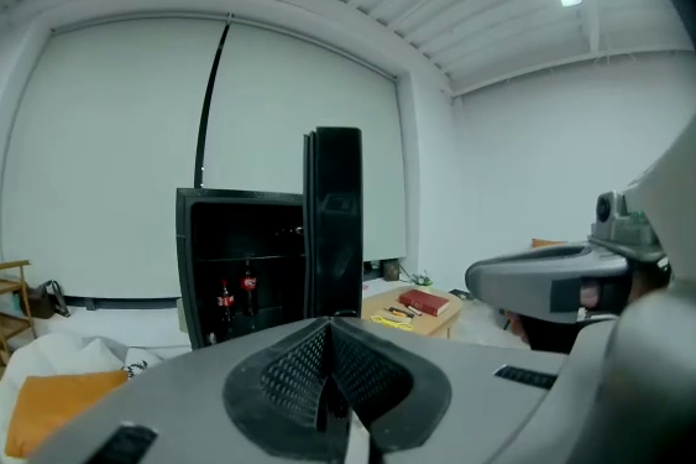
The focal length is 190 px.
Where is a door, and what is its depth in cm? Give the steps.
Position in the image: (334, 220)
Opposite edges: (304, 222), (362, 222)
Size in pixels = 362 - 304 = 58 px
Real size ≈ 4.2 cm
Distance = focal length · real size / size in pixels = 190 · 4.2 / 58 = 13.8 cm
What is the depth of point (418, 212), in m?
1.614
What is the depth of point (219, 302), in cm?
59.4
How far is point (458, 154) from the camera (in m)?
1.963
